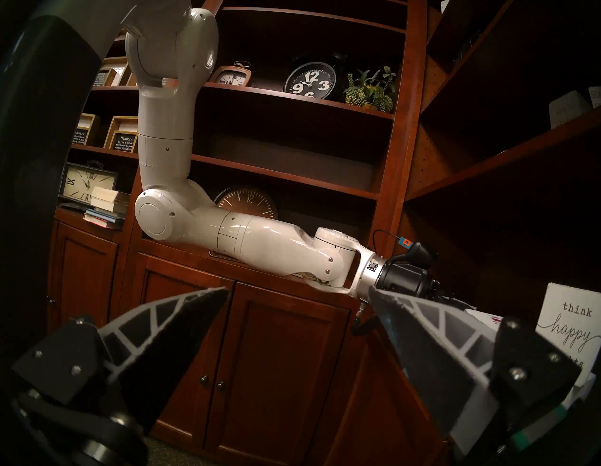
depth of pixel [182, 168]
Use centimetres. ~37.7 centimetres
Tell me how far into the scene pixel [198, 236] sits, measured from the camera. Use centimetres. ~39.1 centimetres
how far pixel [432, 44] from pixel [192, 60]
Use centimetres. ~70.7 centimetres
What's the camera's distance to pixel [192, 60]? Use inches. ~11.0 inches
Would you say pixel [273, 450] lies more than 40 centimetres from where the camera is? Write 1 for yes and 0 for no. 1
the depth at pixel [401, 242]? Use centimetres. ~36.3 centimetres
